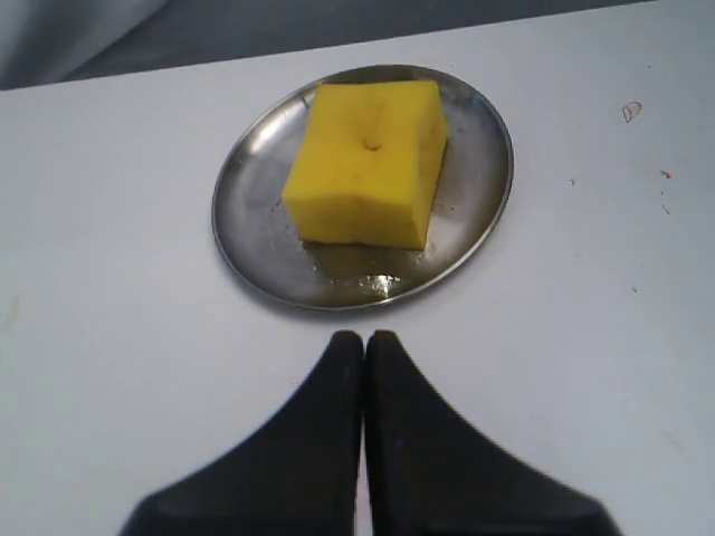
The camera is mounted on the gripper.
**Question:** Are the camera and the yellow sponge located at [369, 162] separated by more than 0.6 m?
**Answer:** No

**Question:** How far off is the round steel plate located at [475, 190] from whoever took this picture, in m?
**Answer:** 0.447 m

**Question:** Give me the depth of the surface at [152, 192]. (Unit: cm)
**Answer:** 55.2 cm

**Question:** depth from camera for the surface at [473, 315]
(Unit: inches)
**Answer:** 15.5 in

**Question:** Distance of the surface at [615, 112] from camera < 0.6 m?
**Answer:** Yes

